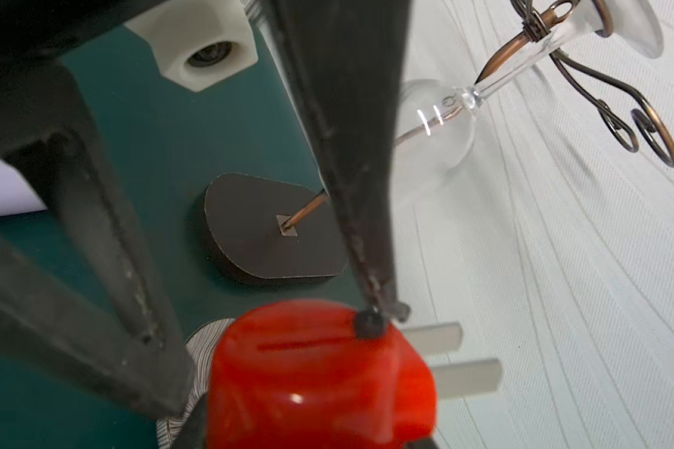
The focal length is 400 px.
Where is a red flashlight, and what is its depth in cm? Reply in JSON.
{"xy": [298, 382], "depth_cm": 6.9}
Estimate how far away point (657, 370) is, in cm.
36.7
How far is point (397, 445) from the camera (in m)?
0.074
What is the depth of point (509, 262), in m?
0.449
